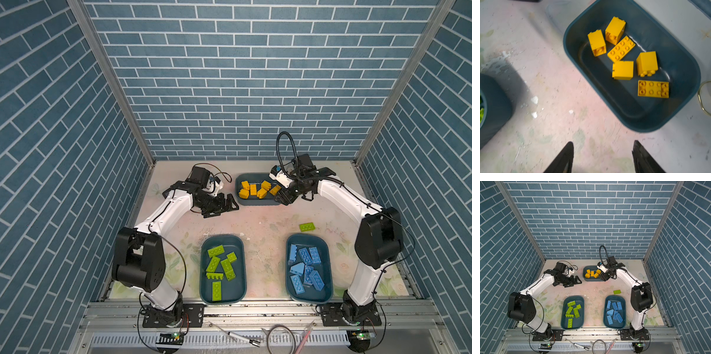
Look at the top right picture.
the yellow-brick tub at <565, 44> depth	19.8 centimeters
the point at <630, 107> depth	22.0 centimeters
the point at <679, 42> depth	23.4 centimeters
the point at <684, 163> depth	19.2 centimeters
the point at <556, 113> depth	24.6 centimeters
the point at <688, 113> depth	20.5 centimeters
